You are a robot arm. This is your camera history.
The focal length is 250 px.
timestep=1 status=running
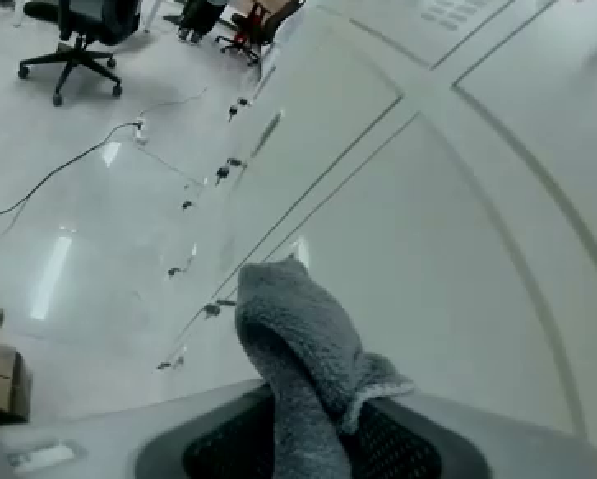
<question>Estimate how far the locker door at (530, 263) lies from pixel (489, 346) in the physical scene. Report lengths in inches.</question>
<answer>1.6 inches.</answer>
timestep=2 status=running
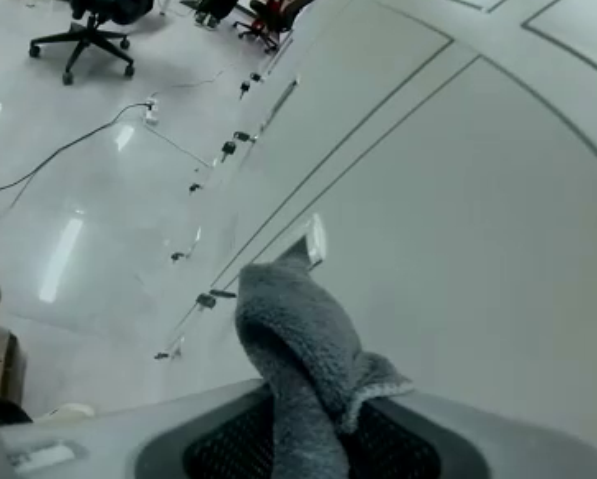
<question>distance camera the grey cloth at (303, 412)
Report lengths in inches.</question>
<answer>3.1 inches.</answer>
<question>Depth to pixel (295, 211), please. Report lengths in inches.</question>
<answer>8.4 inches.</answer>
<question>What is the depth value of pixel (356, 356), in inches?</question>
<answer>3.5 inches.</answer>
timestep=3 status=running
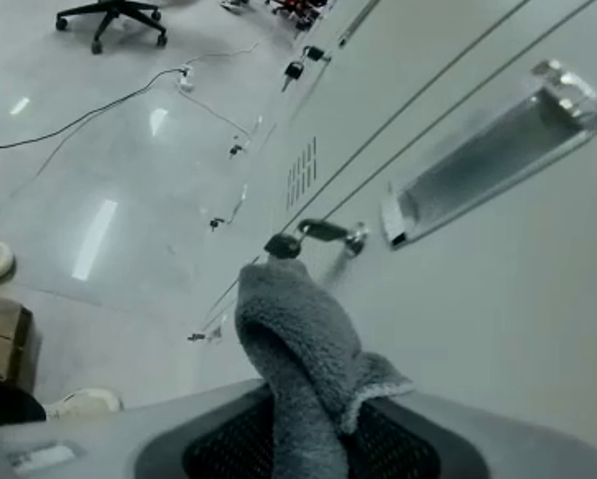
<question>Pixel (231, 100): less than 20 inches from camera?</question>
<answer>No.</answer>
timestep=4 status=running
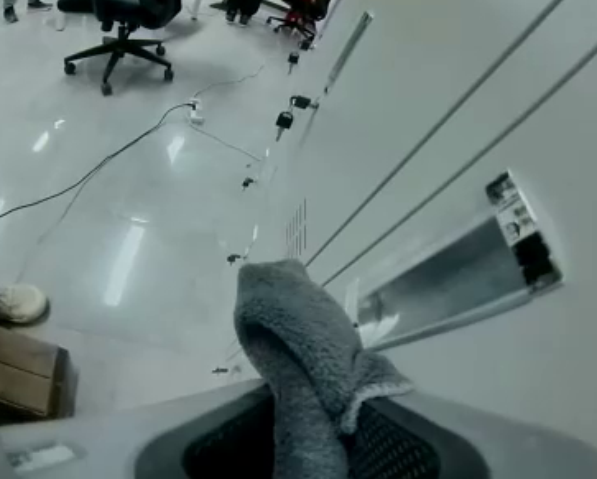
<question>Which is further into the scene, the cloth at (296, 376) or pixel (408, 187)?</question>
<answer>Pixel (408, 187).</answer>
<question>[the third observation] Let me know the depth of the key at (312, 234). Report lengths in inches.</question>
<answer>5.6 inches.</answer>
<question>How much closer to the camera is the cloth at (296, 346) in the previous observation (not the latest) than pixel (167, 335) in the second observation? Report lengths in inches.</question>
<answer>21.3 inches.</answer>
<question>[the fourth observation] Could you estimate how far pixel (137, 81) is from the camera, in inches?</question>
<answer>46.1 inches.</answer>
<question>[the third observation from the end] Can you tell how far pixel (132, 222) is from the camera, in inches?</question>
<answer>33.6 inches.</answer>
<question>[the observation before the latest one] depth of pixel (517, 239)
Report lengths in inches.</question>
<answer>2.5 inches.</answer>
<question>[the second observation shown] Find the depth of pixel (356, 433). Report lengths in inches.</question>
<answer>3.0 inches.</answer>
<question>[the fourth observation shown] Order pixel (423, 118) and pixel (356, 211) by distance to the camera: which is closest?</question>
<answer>Pixel (423, 118).</answer>
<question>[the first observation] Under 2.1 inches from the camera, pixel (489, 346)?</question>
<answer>No.</answer>
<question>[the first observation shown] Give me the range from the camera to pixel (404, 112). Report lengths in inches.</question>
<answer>6.8 inches.</answer>
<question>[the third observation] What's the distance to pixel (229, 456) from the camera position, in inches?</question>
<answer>2.4 inches.</answer>
